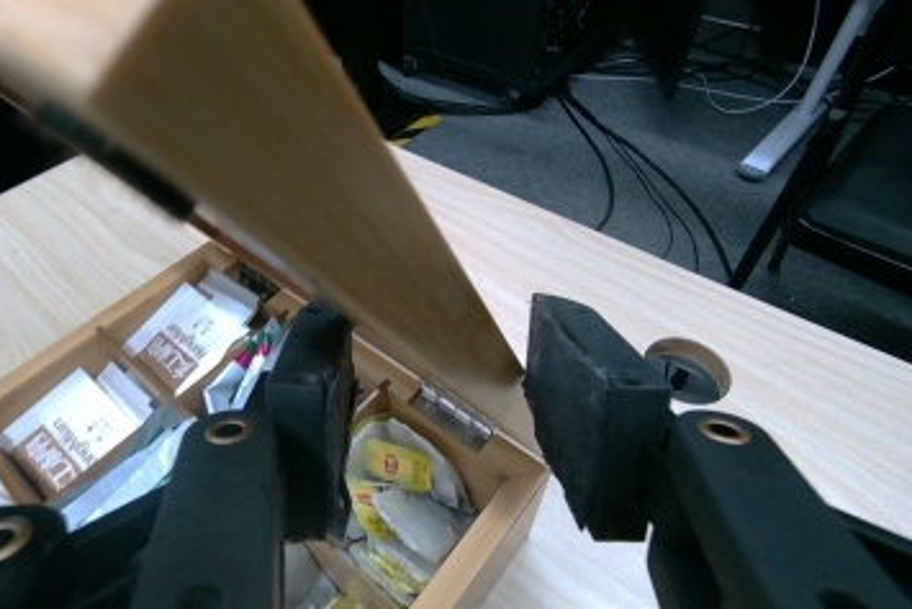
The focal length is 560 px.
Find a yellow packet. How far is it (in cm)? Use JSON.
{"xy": [399, 463], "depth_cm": 25.1}
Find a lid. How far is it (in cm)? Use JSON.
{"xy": [199, 75], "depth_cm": 3.7}
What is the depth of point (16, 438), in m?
0.267
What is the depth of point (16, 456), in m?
0.263
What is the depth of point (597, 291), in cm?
38.9
